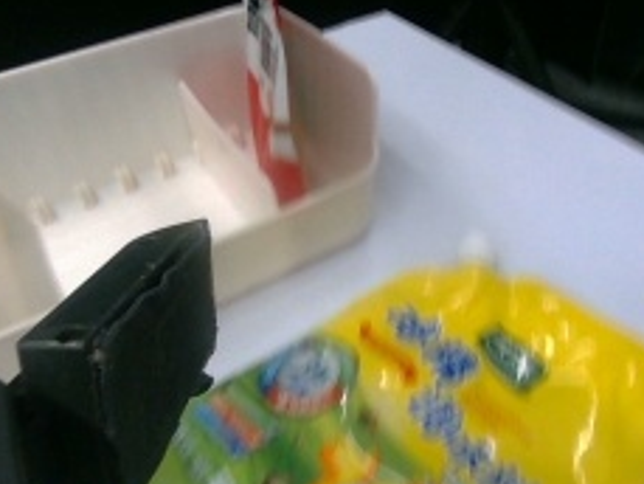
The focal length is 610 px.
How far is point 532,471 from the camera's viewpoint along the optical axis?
0.727ft

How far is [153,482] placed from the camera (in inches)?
9.30

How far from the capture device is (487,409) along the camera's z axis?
245mm

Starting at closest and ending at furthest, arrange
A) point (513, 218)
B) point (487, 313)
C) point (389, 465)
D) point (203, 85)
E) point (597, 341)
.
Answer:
point (389, 465) < point (597, 341) < point (487, 313) < point (513, 218) < point (203, 85)

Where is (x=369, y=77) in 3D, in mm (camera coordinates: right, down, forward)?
(24, -82, 304)

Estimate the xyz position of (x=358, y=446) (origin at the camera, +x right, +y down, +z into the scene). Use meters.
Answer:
(0.014, 0.076, 0.229)

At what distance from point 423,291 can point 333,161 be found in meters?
0.107

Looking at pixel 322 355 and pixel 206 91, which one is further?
pixel 206 91

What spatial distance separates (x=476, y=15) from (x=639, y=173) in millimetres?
1140

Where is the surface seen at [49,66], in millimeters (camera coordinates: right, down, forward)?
(-143, -93, 335)

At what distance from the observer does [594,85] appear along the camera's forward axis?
151.1 centimetres

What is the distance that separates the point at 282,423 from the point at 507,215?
0.185 meters

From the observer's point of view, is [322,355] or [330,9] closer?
[322,355]

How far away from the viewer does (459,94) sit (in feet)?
1.493

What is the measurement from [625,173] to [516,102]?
105 millimetres

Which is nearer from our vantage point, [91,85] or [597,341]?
[597,341]

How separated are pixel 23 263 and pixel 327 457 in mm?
215

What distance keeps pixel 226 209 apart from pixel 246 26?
0.350ft

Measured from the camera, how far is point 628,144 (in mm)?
388

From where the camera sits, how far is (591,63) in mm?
1395

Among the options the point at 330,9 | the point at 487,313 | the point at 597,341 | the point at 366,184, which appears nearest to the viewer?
the point at 597,341

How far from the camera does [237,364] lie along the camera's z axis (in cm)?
29.2

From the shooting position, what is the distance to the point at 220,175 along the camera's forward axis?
37.2 cm
